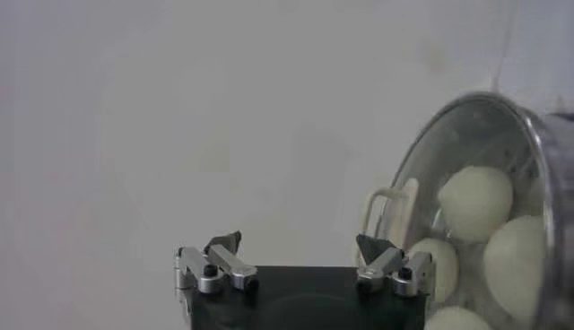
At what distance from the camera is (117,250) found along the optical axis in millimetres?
618

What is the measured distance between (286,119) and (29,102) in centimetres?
54.9

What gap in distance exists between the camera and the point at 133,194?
2.056 ft

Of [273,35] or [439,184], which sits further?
[273,35]

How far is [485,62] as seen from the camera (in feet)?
1.975

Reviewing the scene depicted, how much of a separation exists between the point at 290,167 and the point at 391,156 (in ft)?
0.683

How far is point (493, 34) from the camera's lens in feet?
1.991

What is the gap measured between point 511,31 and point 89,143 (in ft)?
3.027

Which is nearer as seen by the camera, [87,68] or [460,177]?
[460,177]

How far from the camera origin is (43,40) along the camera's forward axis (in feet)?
2.035

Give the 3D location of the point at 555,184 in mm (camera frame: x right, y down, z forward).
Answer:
(155, 11, 170)

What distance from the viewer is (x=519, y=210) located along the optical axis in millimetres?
272

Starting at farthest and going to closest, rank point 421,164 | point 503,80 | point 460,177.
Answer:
1. point 503,80
2. point 421,164
3. point 460,177

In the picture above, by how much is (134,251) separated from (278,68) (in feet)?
1.603

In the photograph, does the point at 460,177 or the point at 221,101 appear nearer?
the point at 460,177

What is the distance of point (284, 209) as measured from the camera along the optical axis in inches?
24.07

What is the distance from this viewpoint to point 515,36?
0.597 metres

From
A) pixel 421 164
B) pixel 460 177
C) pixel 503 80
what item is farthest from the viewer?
pixel 503 80

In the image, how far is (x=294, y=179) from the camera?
616 mm

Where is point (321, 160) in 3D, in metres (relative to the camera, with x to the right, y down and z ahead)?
(0.069, -0.013, 0.616)

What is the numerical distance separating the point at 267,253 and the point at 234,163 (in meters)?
0.198

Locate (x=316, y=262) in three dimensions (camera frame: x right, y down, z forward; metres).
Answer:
(0.056, 0.195, 0.598)

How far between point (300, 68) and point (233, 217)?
338 millimetres
